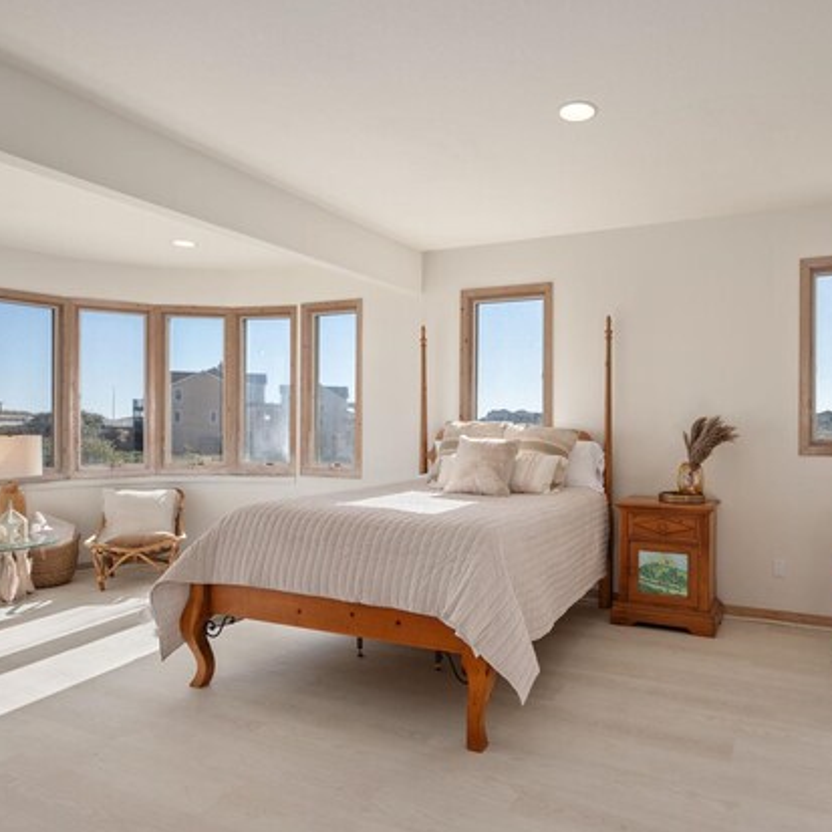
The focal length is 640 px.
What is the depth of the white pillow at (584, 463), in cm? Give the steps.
Opposite edges: (584, 440), (585, 488)
True span ≈ 34.1 cm
Apparent span = sqrt((585 - 584)^2 + (488 - 440)^2) = 48 px
Depth = focal length * true span / apparent span = 640 * 34.1 / 48 = 454.7 cm
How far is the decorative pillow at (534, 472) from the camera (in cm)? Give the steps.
Opposite edges: (512, 472), (565, 472)
True span ≈ 34.4 cm
Apparent span = 565 - 512 = 53 px
Depth = focal length * true span / apparent span = 640 * 34.4 / 53 = 415.4 cm
